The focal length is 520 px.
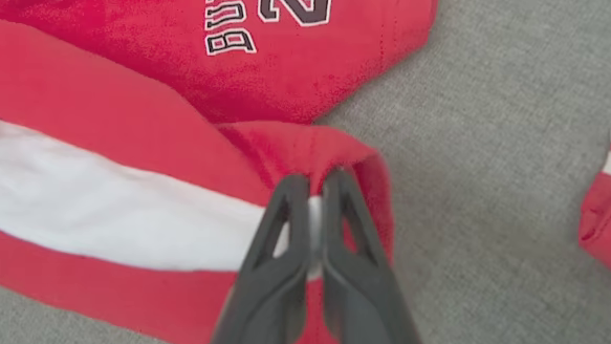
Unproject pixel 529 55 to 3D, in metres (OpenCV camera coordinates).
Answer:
(0.085, -0.045, 0.192)

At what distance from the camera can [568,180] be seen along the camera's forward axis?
175 millimetres

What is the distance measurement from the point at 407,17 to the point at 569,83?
0.06 meters

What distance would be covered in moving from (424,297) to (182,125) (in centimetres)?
10.3

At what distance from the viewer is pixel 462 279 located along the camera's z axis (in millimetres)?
181

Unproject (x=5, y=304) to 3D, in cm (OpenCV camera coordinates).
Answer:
(-15.3, 6.8, 26.7)

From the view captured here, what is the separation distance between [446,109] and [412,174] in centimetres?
2.9

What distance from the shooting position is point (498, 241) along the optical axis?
7.07 inches

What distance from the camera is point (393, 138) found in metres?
0.20

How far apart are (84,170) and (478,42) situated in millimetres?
151

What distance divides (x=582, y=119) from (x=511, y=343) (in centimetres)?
8.1

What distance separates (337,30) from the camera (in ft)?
0.65

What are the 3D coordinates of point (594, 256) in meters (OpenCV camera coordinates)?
(0.092, 0.027, 0.163)

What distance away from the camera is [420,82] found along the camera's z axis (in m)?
0.20

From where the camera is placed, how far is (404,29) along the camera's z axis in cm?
19.4

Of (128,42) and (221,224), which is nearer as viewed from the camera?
(221,224)

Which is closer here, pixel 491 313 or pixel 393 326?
pixel 393 326

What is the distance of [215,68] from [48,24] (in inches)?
3.33

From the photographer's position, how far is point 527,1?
19.8 centimetres

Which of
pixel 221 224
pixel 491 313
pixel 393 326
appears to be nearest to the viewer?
pixel 393 326

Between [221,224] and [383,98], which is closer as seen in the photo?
[221,224]

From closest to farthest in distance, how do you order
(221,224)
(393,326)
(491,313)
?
(393,326) < (221,224) < (491,313)

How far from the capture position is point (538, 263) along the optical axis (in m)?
0.17
